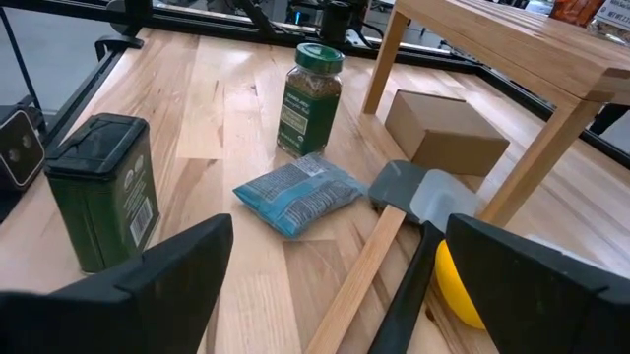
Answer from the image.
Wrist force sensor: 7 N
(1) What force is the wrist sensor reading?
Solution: 7 N
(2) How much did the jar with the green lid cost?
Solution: The photo doesn't show what the jar cost, so I can't tell.
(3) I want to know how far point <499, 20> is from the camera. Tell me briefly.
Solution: Around 236 mm.
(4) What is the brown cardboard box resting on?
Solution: The wooden tabletop.
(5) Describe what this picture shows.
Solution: A gripper's dark fingers frame a wooden tabletop holding a green tin, a jar of dried seasoning, a blue packet, a cardboard box, two long-handled tools and a yellow object, with a small wooden stand on the right.
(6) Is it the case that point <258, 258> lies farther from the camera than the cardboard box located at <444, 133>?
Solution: no
